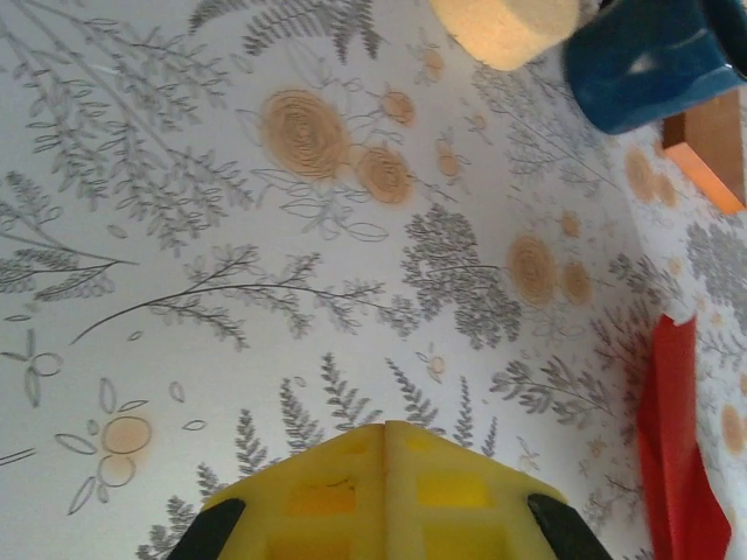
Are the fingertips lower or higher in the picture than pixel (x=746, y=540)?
In the picture, the fingertips appear higher than pixel (x=746, y=540).
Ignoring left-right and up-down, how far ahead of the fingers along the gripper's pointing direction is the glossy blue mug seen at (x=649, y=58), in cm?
24.0 centimeters or so.
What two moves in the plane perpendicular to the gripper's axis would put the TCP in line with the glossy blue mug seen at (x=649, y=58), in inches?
Move 6.5 inches to the right and 2.9 inches up.
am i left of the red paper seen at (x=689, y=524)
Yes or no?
yes
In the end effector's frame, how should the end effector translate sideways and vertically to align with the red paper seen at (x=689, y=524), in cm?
To center the red paper seen at (x=689, y=524) on the tool axis, the gripper moves 19.4 centimeters to the right and 18.9 centimeters down.
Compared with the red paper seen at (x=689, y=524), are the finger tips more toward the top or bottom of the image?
The finger tips are closer to the top edge than the red paper seen at (x=689, y=524).
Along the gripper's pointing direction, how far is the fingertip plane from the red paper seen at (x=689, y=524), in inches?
4.7 inches ahead.
